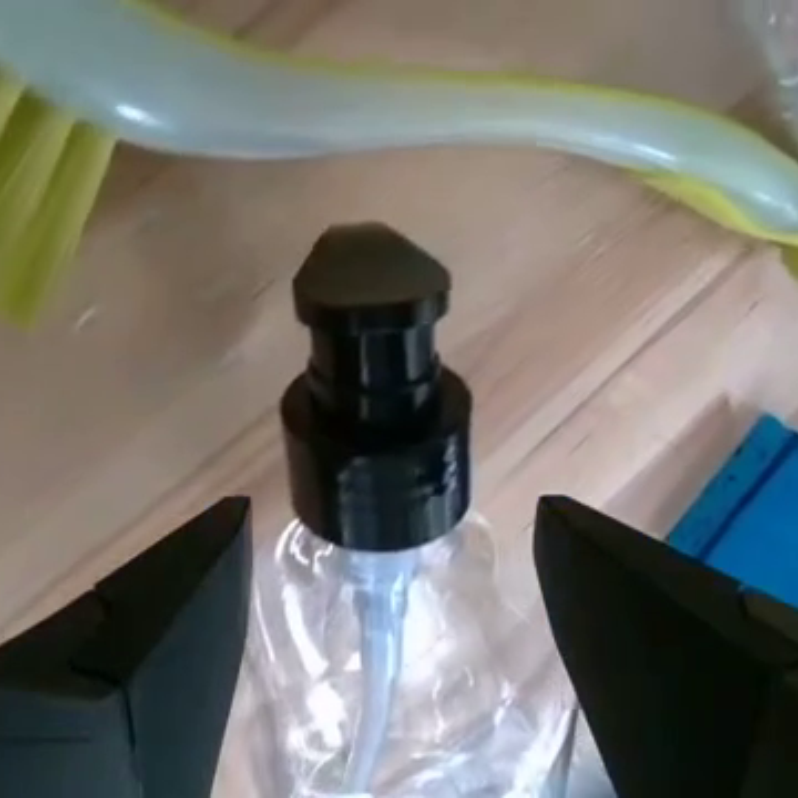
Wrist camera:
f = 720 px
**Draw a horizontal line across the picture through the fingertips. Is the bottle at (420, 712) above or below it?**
Below

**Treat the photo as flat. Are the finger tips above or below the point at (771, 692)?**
Above

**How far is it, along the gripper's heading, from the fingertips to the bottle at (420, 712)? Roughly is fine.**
0.08 m

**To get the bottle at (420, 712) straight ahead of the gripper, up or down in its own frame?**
Down

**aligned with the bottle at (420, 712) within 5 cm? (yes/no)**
No

